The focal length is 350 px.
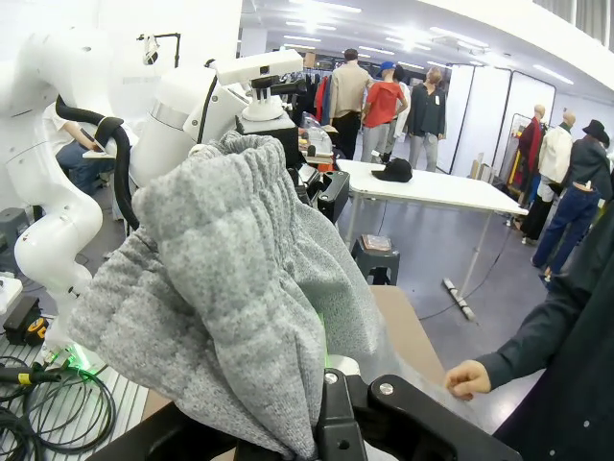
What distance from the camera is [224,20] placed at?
125.15 inches

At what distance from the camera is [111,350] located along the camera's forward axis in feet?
0.236

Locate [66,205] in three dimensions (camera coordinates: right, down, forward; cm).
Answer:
(-49.8, -7.2, 59.6)

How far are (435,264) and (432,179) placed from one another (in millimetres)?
998

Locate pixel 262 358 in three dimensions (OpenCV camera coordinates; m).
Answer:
(-0.010, 0.026, 0.072)

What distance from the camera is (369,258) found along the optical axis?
208.0 cm

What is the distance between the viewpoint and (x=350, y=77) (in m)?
3.710

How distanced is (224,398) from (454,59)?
270.64 inches

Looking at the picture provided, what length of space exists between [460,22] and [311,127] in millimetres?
3072

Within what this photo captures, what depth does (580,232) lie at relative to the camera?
2.461m

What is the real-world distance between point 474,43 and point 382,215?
11.099ft

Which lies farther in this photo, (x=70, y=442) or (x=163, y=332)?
(x=70, y=442)

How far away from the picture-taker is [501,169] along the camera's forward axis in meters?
4.530

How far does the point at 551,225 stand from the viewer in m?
2.756

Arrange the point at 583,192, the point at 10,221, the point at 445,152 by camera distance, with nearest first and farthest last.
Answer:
1. the point at 10,221
2. the point at 583,192
3. the point at 445,152

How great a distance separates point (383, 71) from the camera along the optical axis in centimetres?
348.5

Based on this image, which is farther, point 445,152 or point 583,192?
point 445,152

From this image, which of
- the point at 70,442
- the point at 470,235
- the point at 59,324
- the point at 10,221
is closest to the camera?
the point at 70,442

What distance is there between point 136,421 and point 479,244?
7.329ft

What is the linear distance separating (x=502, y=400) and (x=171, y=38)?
314.3cm

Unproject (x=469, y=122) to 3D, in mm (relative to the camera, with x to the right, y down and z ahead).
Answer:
(2707, -1962, 5151)

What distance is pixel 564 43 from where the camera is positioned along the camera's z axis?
299.9 cm

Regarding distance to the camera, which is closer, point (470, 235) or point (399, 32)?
point (470, 235)
